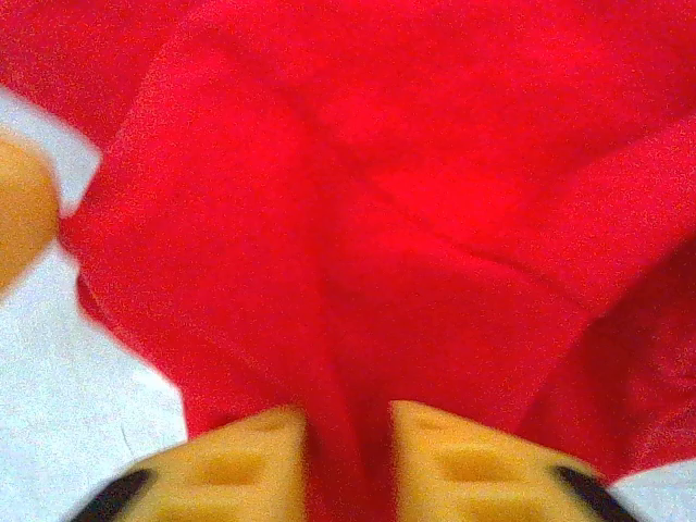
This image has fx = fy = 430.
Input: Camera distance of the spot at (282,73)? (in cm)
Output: 10.4
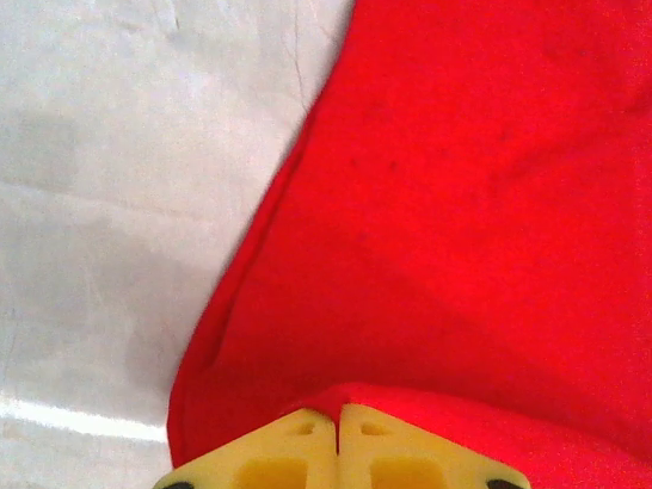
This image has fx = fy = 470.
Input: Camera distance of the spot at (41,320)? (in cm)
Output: 13.0
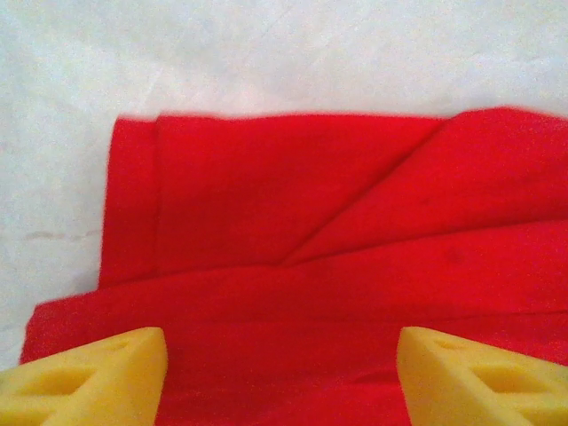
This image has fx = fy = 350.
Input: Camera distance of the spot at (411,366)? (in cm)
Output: 8.5
